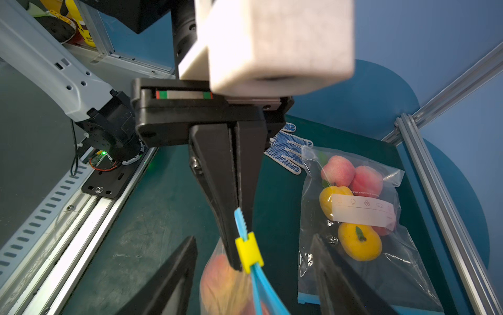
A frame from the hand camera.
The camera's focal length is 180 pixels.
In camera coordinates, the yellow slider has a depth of 0.088 m.
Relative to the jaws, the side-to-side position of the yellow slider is 0.002 m to the left.
